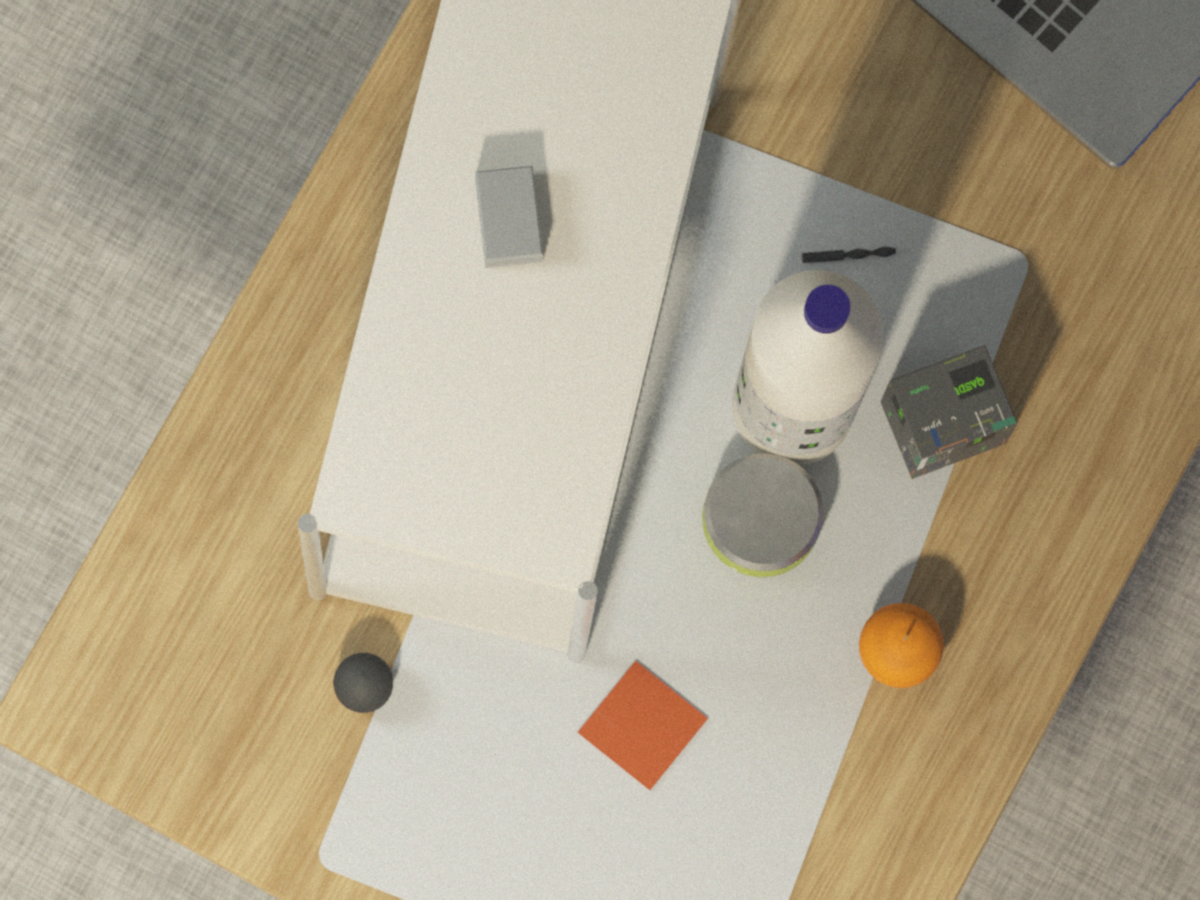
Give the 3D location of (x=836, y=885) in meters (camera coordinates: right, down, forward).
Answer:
(0.167, 0.308, 3.287)

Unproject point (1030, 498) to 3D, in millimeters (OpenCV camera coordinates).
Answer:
(310, 35, 3347)

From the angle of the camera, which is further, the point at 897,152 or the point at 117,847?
the point at 117,847

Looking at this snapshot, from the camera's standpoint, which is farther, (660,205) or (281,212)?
(281,212)

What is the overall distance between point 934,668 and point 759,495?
17.4 cm

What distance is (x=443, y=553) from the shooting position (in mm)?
3056

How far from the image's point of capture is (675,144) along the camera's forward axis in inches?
122.72

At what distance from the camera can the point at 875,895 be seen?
3.286 meters

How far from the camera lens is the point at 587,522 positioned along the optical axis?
10.050 feet

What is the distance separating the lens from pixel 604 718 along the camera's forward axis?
3301 mm

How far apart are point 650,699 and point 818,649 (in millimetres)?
126

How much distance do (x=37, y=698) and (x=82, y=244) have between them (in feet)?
2.775

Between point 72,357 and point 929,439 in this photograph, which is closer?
point 929,439

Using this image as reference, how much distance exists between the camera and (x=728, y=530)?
3.298 metres

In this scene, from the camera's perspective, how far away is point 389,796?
3.287 m

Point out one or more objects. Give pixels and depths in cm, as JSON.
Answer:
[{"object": "can", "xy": [762, 515], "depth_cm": 330.1}]

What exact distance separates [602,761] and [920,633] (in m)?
0.243

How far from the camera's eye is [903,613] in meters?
3.275
